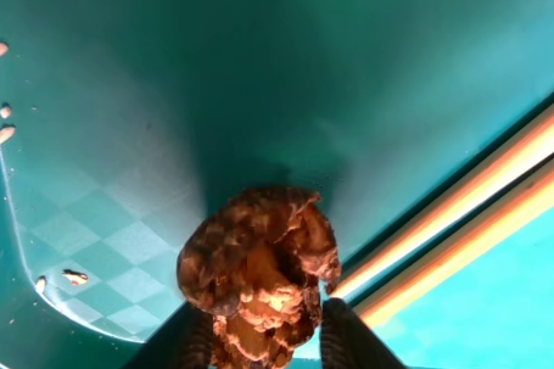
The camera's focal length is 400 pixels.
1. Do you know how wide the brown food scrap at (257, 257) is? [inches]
1
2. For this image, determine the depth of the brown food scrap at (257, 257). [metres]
0.08
